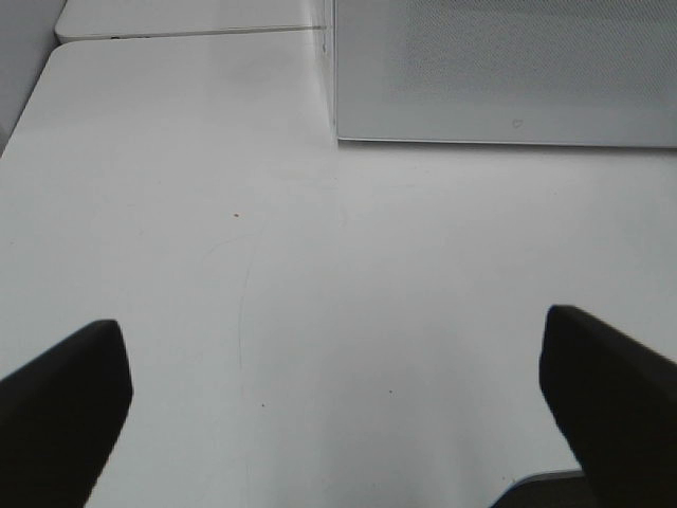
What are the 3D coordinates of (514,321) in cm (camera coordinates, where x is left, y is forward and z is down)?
(-14.1, 41.6, 7.2)

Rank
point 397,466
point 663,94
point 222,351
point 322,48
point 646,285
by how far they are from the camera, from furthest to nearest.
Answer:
point 322,48 → point 663,94 → point 646,285 → point 222,351 → point 397,466

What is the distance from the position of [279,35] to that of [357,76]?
0.274 metres

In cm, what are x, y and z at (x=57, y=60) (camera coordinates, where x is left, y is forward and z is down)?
(35.4, 67.0, -21.6)

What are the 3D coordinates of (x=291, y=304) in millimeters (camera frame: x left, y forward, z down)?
(37, 430, 61)

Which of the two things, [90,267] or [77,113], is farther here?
[77,113]

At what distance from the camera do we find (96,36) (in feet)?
2.312

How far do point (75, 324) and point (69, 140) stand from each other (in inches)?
9.49

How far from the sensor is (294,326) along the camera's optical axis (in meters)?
0.416

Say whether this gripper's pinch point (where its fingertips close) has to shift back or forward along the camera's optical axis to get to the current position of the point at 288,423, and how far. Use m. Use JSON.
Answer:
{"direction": "forward", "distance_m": 0.246}

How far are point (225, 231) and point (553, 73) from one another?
340 millimetres

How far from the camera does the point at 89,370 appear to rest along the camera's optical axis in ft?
0.338

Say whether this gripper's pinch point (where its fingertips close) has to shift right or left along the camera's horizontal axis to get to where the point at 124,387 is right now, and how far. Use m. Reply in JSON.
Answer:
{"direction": "left", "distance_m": 0.048}

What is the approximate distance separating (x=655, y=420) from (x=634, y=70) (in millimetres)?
497

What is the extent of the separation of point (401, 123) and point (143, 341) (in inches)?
12.37

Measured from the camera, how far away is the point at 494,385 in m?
0.382

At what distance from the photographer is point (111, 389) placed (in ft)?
0.367

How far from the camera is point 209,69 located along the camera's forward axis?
2.143ft

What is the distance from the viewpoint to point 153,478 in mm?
345

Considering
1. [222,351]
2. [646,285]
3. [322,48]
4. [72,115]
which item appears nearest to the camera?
[222,351]

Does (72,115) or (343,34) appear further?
(72,115)

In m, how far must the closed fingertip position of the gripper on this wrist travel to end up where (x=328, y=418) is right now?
0.267

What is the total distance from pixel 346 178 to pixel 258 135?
116mm

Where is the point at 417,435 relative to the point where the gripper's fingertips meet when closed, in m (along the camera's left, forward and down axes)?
(-0.056, 0.239, 0.109)

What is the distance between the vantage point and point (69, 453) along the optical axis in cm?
9.6

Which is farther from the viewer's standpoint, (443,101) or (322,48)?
(322,48)

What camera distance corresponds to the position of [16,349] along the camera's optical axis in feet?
1.338
